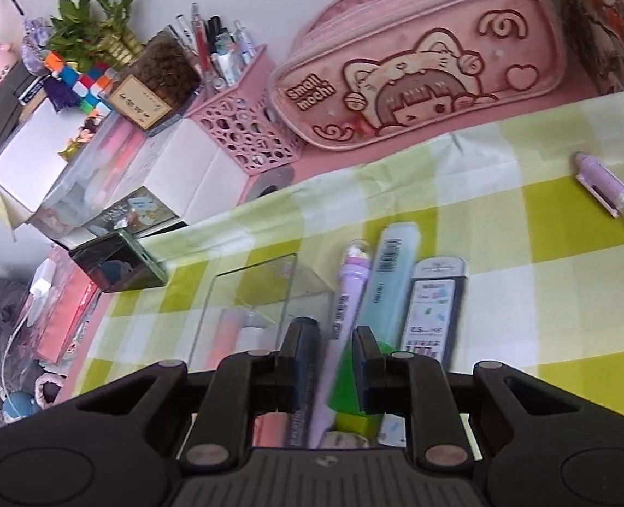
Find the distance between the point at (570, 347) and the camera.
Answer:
0.150 meters
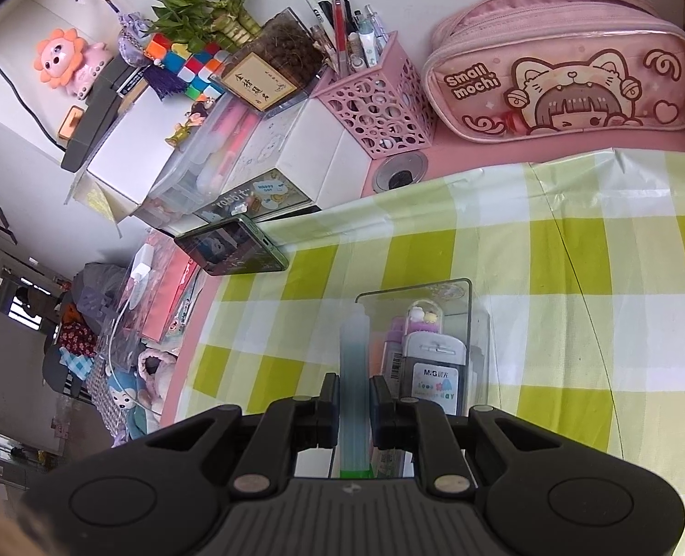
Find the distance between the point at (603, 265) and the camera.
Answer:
0.157 meters
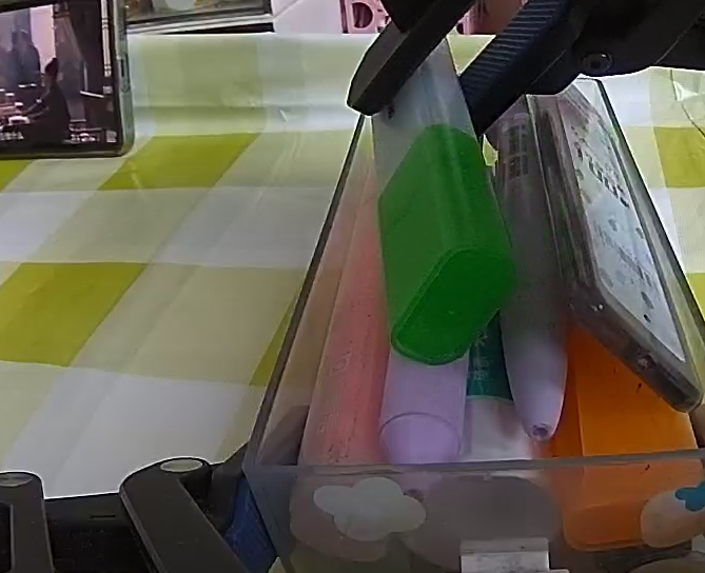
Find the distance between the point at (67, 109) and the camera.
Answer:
0.335 meters
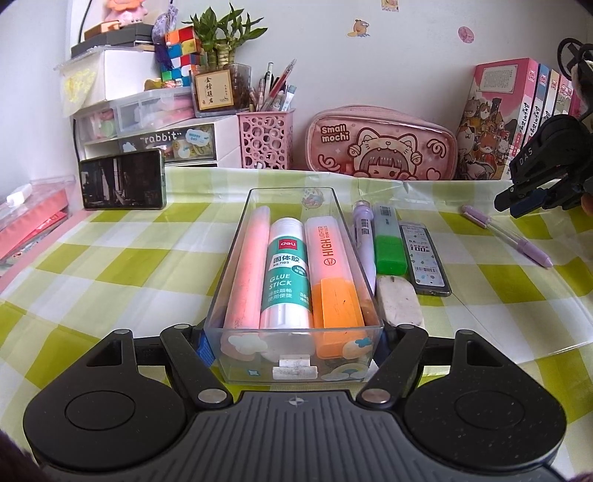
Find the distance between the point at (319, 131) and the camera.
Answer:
0.337 meters
